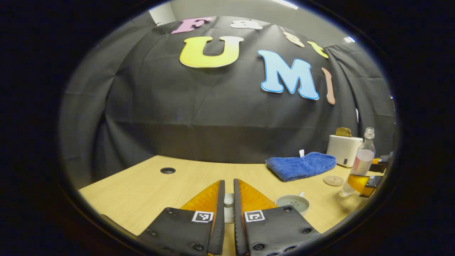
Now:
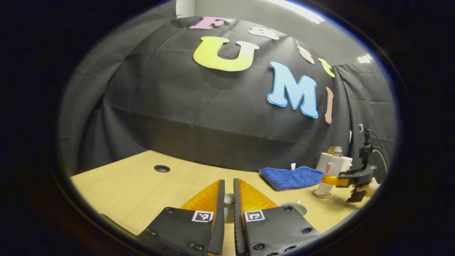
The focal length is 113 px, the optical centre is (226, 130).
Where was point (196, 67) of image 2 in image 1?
[185, 69]
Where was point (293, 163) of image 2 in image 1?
[301, 150]
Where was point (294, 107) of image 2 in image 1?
[291, 91]
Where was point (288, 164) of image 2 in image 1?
[295, 151]
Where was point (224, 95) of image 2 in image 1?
[216, 91]
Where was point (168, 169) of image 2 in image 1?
[174, 170]
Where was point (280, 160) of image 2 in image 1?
[288, 148]
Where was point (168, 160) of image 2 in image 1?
[174, 162]
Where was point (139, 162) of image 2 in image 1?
[146, 167]
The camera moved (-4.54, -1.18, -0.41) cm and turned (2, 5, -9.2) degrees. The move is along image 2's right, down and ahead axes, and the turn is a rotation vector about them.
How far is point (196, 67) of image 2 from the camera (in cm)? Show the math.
Same point in image 1: (185, 69)
Lens distortion: too large to triangulate
Estimated depth ~ 46.6 cm
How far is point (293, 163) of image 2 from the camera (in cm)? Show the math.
Same point in image 1: (301, 150)
Lens distortion: too large to triangulate
Estimated depth ~ 55.2 cm
